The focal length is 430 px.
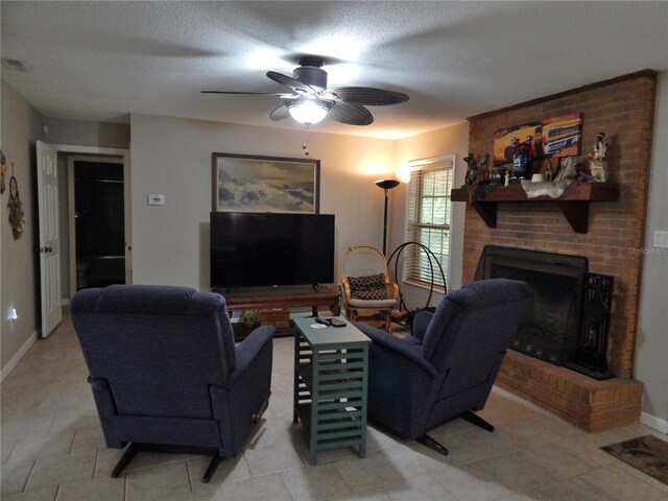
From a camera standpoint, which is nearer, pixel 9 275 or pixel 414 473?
pixel 414 473

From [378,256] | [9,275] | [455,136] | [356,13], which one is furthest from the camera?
[378,256]

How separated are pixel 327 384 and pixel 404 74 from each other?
2.15 m

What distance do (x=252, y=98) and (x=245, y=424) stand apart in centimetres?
267

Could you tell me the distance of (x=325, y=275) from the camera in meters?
5.02

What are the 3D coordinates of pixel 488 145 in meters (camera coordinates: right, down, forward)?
(1.50, -1.02, 4.14)

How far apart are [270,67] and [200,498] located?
2586 mm

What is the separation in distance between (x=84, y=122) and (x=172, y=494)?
172 inches

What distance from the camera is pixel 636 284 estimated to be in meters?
2.92

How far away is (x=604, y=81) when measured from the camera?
3.03 metres

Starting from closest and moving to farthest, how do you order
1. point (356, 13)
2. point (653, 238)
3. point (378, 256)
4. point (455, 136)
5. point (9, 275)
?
point (356, 13), point (653, 238), point (9, 275), point (455, 136), point (378, 256)

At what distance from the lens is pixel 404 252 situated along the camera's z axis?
5.53 m

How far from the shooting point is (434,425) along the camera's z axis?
2572 mm

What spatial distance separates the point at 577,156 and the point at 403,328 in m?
2.58

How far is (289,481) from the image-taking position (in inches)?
86.4

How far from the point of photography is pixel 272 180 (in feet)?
16.5

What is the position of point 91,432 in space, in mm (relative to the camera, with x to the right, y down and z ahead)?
(-1494, 1122, 2627)

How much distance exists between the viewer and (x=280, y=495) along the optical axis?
209 centimetres

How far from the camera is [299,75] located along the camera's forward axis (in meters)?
2.83

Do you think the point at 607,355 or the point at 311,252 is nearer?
the point at 607,355

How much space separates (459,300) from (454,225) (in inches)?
102

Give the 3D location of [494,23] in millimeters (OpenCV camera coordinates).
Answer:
(814, -1154, 2168)

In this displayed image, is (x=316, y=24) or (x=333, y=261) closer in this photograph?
(x=316, y=24)
